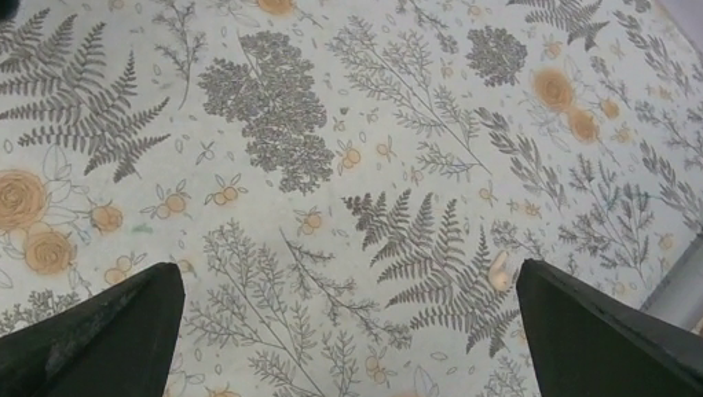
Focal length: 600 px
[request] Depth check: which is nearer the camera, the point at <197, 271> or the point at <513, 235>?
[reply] the point at <197, 271>
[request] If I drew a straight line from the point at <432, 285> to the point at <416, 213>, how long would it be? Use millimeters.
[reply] about 54 mm
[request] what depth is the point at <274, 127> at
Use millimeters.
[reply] about 434 mm
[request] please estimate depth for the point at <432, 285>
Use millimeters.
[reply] about 430 mm
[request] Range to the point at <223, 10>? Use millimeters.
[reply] about 452 mm
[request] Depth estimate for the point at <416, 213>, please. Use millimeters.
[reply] about 444 mm
